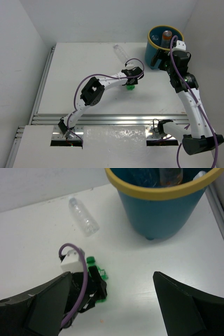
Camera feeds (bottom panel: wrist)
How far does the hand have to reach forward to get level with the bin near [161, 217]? Around 19.4 cm
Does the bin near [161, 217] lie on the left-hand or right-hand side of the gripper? Right
